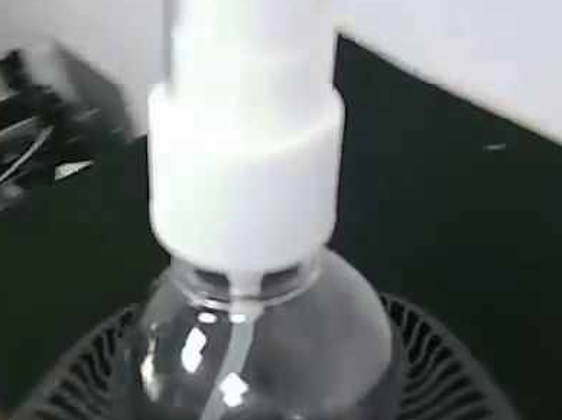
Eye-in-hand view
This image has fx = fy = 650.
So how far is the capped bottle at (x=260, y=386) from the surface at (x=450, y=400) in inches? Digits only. 1.1
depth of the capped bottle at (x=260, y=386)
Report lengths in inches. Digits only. 3.7
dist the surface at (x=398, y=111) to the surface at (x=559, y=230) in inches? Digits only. 5.1
